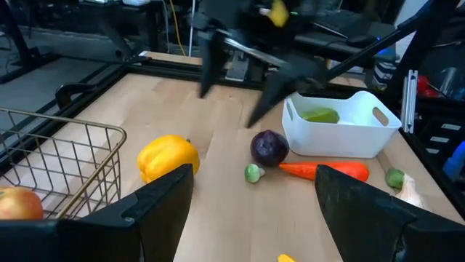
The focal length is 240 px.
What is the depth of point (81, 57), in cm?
273.3
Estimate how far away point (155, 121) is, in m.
0.497
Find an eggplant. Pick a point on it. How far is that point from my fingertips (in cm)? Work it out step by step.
Where the fingertips would meet: pixel (256, 174), depth ≈ 11.0 cm
Eggplant: pixel (270, 148), depth ≈ 39.6 cm
Ahead = object depth - fingertip depth = 39.6 - 11.0 = 28.6 cm
Right of the fingertips ≈ 5.0 cm
Down from the fingertips ≈ 0.6 cm
Total distance = sqrt(ahead^2 + right^2 + down^2) = sqrt(28.6^2 + 5.0^2 + 0.6^2) = 29.0 cm
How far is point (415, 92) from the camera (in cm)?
56.5
